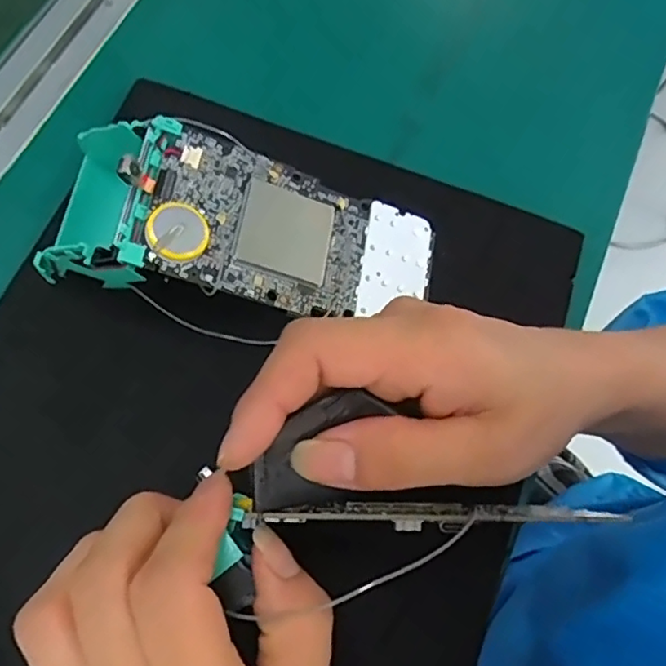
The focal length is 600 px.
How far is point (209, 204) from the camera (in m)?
0.246
